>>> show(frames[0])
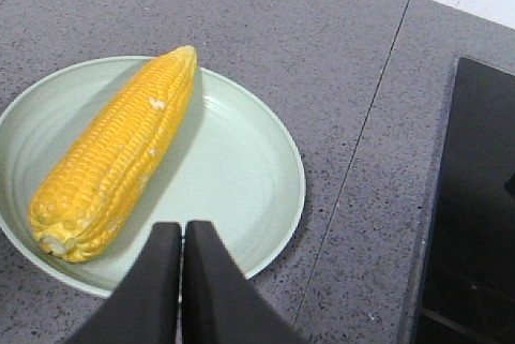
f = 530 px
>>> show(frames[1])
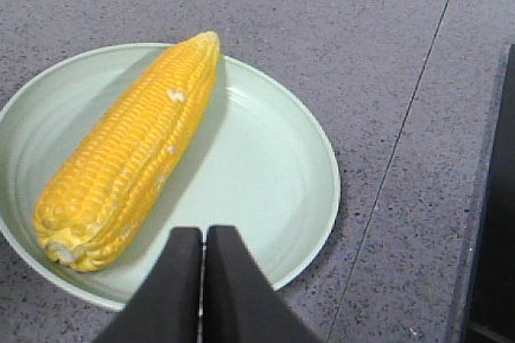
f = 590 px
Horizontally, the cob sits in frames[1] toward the left.
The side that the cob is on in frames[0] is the left.
